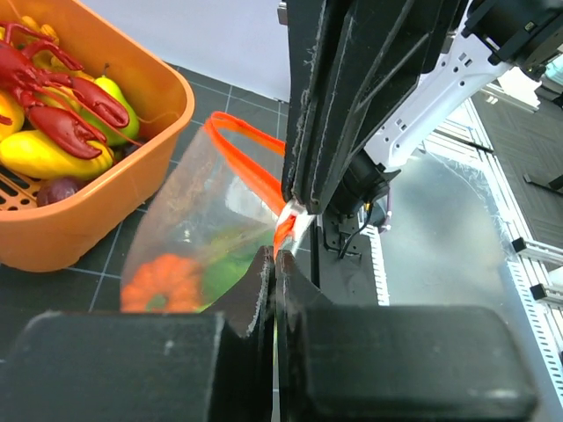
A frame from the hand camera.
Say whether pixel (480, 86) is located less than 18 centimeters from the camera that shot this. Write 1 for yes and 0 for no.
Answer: 0
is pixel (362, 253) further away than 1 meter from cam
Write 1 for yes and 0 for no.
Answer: 0
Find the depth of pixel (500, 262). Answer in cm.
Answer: approx. 74.5 centimeters
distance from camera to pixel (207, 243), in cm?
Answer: approx. 19.9 centimeters
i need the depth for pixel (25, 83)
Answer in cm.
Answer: approx. 39.4 centimeters
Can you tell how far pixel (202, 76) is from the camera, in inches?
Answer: approx. 27.7 inches
